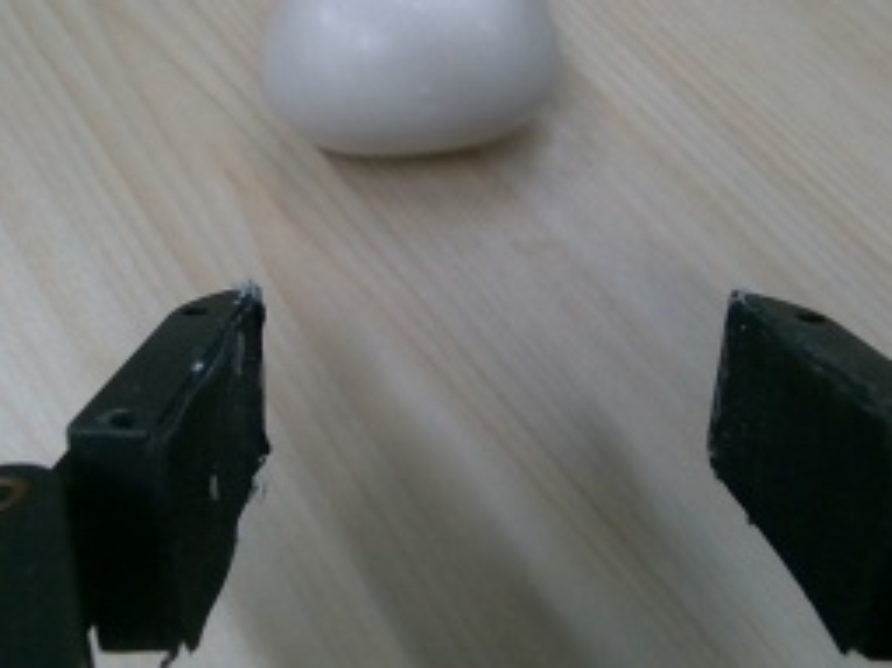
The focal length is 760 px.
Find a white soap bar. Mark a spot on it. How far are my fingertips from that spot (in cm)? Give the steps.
Where the fingertips would meet: pixel (475, 327), depth ≈ 11.2 cm
White soap bar: pixel (414, 57), depth ≈ 12.2 cm
Ahead = object depth - fingertip depth = 12.2 - 11.2 = 1.0 cm
Right of the fingertips ≈ -0.9 cm
Down from the fingertips ≈ -4.3 cm
Straight-line distance = sqrt(ahead^2 + right^2 + down^2) = sqrt(1.0^2 + (-0.9)^2 + (-4.3)^2) = 4.5 cm
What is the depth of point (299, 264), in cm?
13.9
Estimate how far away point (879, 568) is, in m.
0.07
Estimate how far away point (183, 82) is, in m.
0.15
